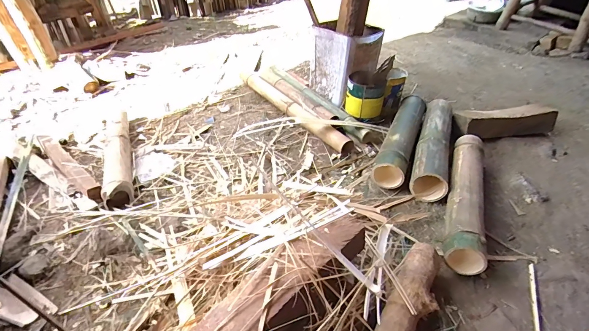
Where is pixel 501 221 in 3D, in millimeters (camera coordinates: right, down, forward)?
(697, 188, 1080)

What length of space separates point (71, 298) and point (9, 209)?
17.34 inches

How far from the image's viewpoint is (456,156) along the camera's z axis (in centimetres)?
123.8

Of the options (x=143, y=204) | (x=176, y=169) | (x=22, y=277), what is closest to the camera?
(x=22, y=277)

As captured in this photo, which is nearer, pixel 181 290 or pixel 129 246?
pixel 181 290

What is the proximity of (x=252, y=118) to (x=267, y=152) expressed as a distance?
32.4cm

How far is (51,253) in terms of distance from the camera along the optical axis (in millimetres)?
938

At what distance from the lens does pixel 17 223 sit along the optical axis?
0.999 m

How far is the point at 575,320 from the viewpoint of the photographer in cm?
82.4

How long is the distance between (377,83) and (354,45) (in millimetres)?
212

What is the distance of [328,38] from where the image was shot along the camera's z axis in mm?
1546

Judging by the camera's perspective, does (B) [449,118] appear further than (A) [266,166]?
Yes

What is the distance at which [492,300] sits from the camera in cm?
85.9

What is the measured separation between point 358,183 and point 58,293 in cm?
98.4

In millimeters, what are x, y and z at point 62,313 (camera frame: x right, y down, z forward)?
(-592, 379, 817)

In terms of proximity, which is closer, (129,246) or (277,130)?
(129,246)

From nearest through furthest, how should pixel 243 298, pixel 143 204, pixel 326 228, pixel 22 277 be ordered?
1. pixel 243 298
2. pixel 326 228
3. pixel 22 277
4. pixel 143 204

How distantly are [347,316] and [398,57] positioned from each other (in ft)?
7.306

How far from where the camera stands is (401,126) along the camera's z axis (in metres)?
1.331

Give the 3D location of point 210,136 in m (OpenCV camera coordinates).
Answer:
(-0.372, -0.129, 1.416)

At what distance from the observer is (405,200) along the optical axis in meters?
1.140

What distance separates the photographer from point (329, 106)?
1.562 metres

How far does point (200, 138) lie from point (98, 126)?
534 mm
